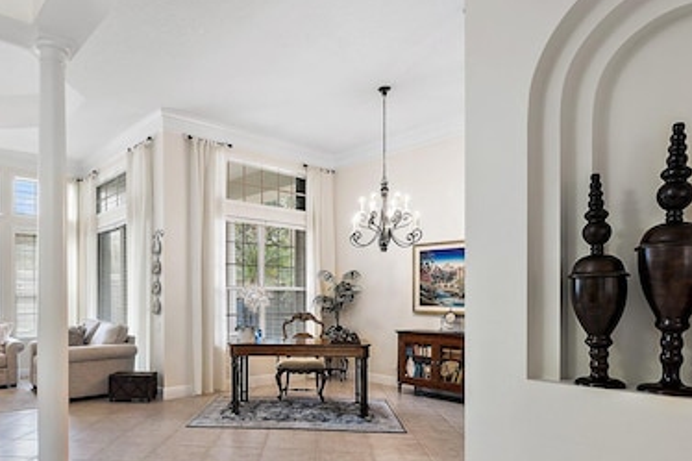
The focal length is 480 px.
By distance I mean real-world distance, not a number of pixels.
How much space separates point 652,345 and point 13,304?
25.2ft

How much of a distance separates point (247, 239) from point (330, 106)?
2074 millimetres

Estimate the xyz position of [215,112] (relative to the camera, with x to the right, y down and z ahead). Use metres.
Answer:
(-1.57, -1.36, 5.70)

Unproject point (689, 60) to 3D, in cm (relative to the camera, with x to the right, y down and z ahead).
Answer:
(118, -58, 205)

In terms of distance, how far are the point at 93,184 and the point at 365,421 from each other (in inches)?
219

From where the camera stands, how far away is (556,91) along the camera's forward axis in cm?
222

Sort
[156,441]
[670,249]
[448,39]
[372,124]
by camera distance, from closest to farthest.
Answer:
[670,249] → [156,441] → [448,39] → [372,124]

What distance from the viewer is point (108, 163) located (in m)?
6.79

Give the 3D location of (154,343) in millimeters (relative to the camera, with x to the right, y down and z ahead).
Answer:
(-2342, 1374, 5448)

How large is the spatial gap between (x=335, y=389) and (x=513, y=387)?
170 inches

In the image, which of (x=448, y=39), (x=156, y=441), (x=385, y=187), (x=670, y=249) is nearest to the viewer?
(x=670, y=249)

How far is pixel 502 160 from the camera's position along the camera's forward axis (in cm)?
224

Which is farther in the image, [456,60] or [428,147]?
[428,147]

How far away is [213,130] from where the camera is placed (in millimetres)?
6094

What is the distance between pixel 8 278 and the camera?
6504 mm

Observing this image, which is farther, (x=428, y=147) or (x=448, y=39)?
(x=428, y=147)

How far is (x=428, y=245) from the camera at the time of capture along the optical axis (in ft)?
21.2

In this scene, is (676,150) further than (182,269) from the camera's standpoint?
No

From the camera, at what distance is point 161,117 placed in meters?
5.59

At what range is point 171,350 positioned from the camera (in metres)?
5.34

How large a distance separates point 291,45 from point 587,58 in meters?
2.67

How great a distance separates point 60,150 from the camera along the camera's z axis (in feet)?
9.76

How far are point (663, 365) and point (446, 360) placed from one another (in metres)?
3.87
